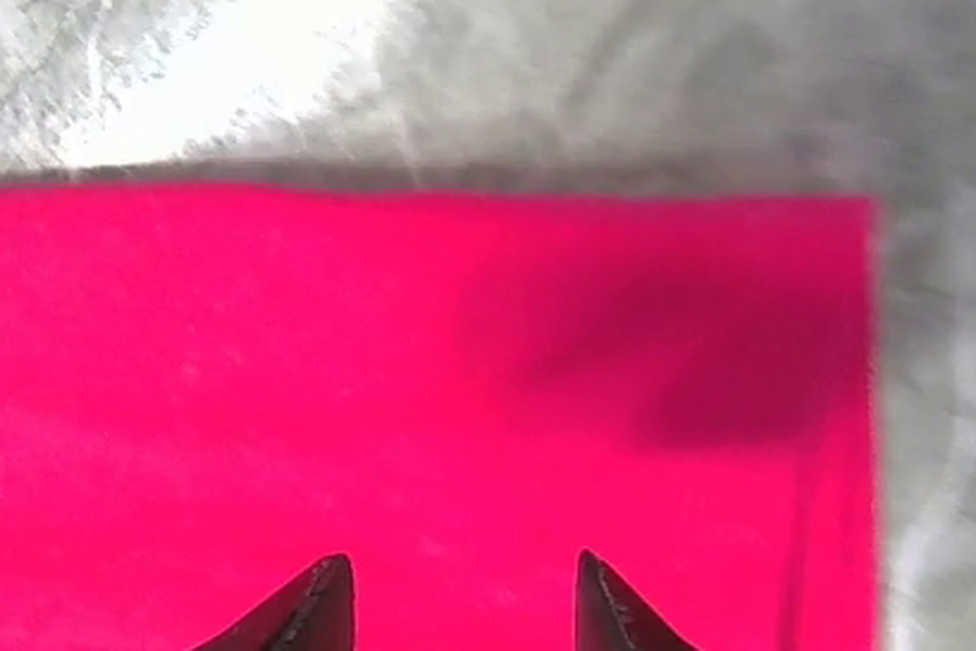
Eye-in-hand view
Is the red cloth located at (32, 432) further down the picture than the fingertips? No
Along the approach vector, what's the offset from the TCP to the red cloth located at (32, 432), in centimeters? 4.7 cm
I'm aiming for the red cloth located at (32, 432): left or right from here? Left
